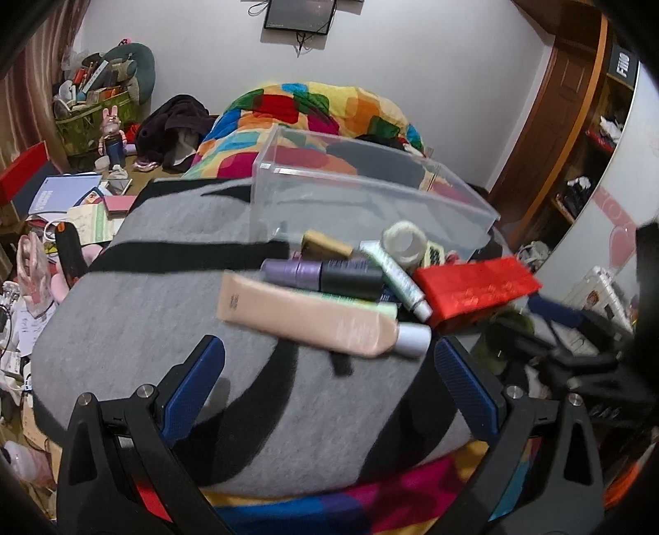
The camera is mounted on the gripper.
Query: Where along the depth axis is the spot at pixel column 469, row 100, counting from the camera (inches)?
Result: Approx. 59.3 in
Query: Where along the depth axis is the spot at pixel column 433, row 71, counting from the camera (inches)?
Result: Approx. 52.7 in
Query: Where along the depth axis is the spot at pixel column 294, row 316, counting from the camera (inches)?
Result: Approx. 6.2 in
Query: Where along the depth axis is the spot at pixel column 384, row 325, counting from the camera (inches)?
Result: Approx. 6.4 in
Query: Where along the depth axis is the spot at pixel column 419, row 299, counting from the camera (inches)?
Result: Approx. 7.2 in
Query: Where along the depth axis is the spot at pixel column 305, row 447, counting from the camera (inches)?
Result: Approx. 4.2 in
